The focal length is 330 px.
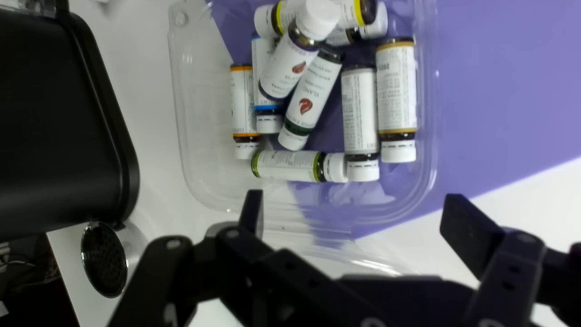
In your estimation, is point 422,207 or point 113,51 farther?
point 113,51

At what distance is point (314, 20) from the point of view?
0.178 meters

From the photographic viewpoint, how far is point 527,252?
10.8 centimetres

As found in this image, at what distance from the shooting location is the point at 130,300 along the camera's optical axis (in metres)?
0.084

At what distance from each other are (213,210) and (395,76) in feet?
0.699

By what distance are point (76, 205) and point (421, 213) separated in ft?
1.096

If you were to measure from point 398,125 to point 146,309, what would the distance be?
0.567 feet

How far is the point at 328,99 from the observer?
25.2cm

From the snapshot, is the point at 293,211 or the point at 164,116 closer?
the point at 293,211

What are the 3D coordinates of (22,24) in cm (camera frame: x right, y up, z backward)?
(-28.1, 14.7, -34.7)

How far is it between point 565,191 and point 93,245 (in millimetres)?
443

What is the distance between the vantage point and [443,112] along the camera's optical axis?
0.218 m

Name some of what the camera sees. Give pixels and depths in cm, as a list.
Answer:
- lid (376,265): 25.4 cm

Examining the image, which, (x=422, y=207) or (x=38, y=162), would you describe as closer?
(x=422, y=207)

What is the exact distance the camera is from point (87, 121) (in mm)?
360

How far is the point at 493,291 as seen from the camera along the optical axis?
0.082 metres

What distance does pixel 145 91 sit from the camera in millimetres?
356

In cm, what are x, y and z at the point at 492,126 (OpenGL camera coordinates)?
(12.3, 2.4, -20.6)
